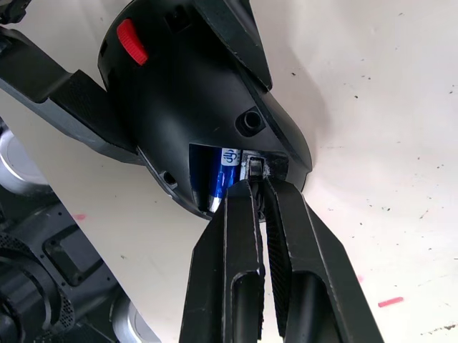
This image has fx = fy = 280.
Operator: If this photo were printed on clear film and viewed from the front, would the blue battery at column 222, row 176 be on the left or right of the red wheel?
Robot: right
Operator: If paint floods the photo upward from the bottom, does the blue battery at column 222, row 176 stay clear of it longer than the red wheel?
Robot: no
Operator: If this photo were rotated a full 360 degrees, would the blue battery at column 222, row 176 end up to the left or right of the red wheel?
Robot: right
